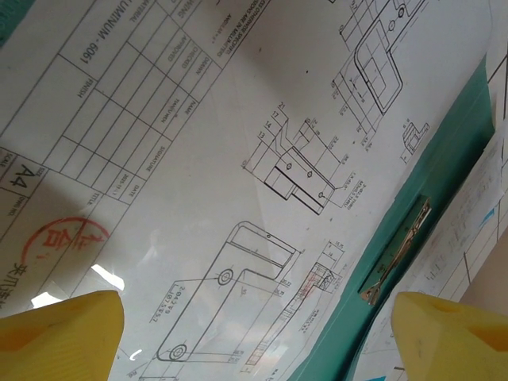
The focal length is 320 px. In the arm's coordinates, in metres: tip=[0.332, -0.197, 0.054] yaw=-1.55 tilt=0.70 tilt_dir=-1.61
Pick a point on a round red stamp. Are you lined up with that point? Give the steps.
Round red stamp: pixel (55, 237)
Going straight down, the gripper lands at: (184, 237)
Gap right in the picture ≈ -0.041 m
Gap up in the picture ≈ 0.017 m
Picture right, in the arm's axes = (cos(yaw), sin(yaw)) = (cos(-1.55), sin(-1.55)) = (0.021, -1.000)
Picture up, in the arm's axes = (-sin(yaw), cos(yaw)) = (1.000, 0.021)
Move = gap right * picture right + gap up * picture up = -0.041 * (0.021, -1.000) + 0.017 * (1.000, 0.021) = (0.016, 0.041) m
Target = tip + move = (0.332, -0.197) + (0.016, 0.041) = (0.348, -0.156) m
Length of the move = sqrt(0.016^2 + 0.041^2) = 0.044 m
Lined up (within 0.02 m)? 0.044 >= 0.02, so no
